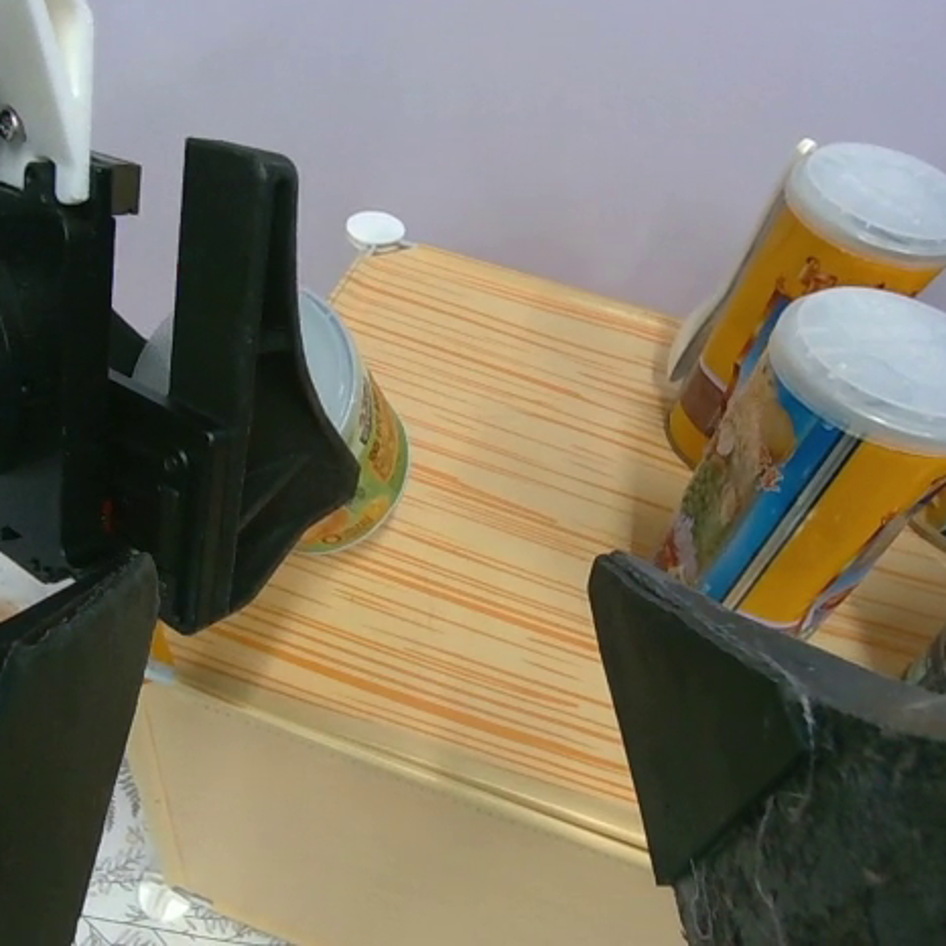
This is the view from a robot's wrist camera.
### Facing the same way as the lens, would the white lid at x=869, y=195 be off to your left or right?
right

### To move the white lid closer to the middle of the picture, which way would it have to go, right or left?
left

